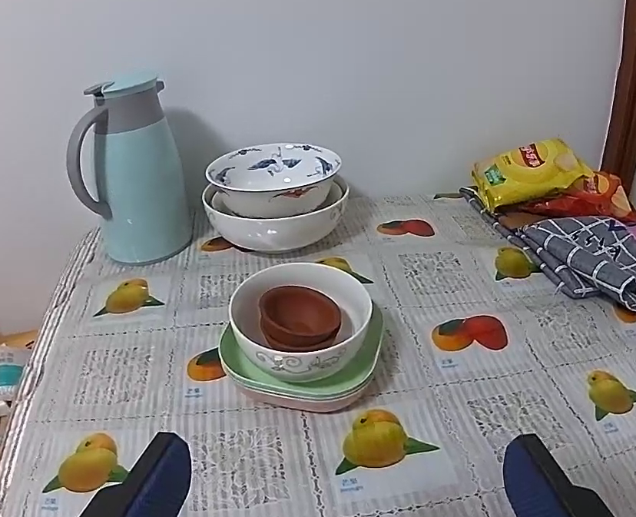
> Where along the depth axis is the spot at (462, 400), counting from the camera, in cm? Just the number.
40.1
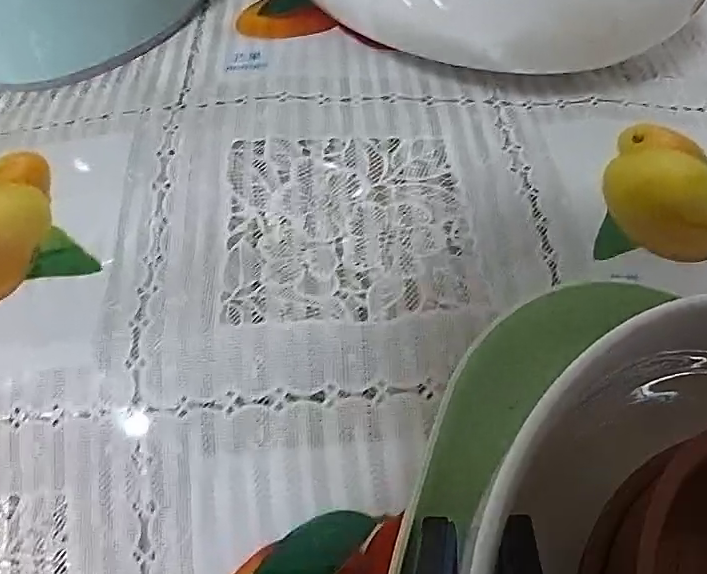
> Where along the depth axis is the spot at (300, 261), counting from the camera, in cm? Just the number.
19.0
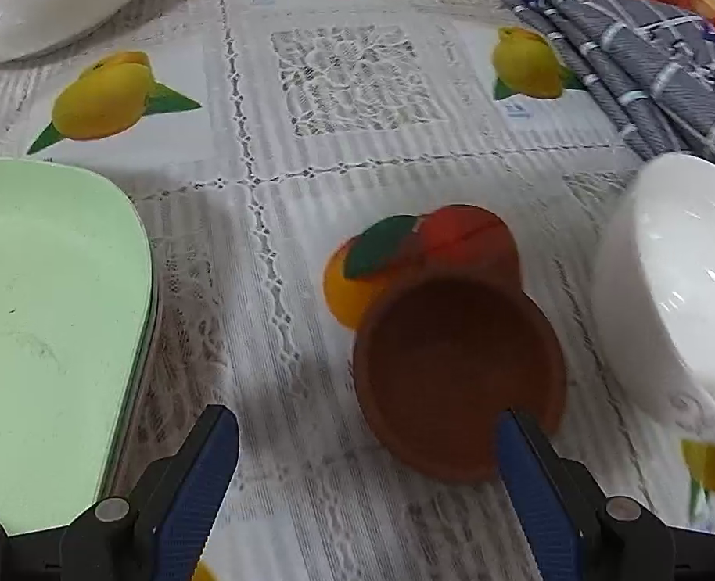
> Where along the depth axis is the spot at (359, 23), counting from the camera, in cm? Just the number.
25.9
